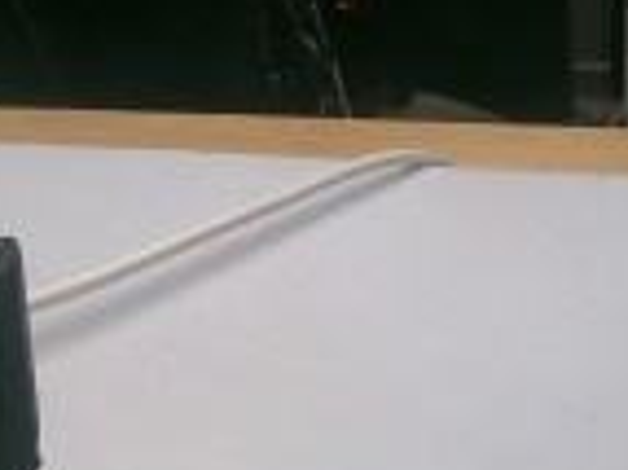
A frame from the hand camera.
* **d(the point at x=239, y=160, the point at x=98, y=147) (centimeters):** 9.2
* **the point at x=41, y=10 distance to camera (centimeters):** 158.0
* **depth of the point at x=239, y=160 (centimeters):** 46.9
* **the point at x=54, y=24 observed depth (centimeters):** 159.6
* **the point at x=463, y=415 distance to camera (centimeters):** 27.1
* **the point at x=41, y=10 distance from the point at x=24, y=173 (centimeters):** 117.7
* **the point at x=243, y=305 camera depth (centimeters):** 34.3
* **the point at x=54, y=24 / the point at x=243, y=305 distance (centimeters):** 137.0
